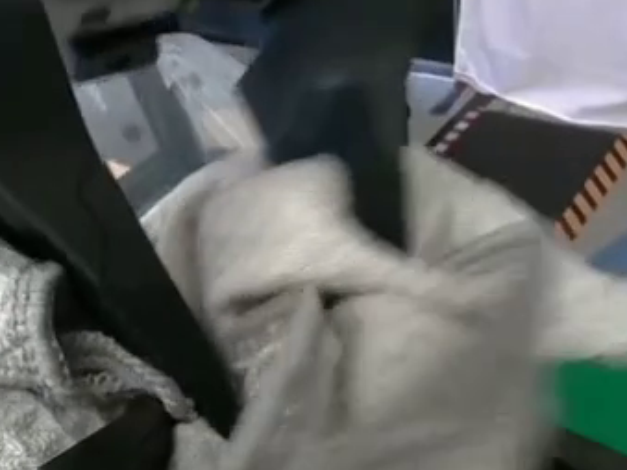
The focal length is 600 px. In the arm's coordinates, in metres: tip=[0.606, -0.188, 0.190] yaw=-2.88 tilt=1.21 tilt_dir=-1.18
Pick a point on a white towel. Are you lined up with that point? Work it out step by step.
White towel: pixel (221, 469)
Spot straight below the gripper: (319, 426)
Error right in the image ~ -0.011 m
Error up in the image ~ -0.019 m
Image right, in the arm's axes = (cos(yaw), sin(yaw)) = (cos(-2.88), sin(-2.88)) = (-0.966, -0.259)
Image up, in the arm's axes = (-sin(yaw), cos(yaw)) = (0.259, -0.966)
Move = error right * image right + error up * image up = -0.011 * (-0.966, -0.259) + (-0.019) * (0.259, -0.966) = (0.006, 0.021) m
New position = tip + move = (0.606, -0.188) + (0.006, 0.021) = (0.612, -0.167) m
Distance to move = sqrt(0.006**2 + 0.021**2) = 0.022 m
Lined up (within 0.02 m)? 0.022 >= 0.02, so no
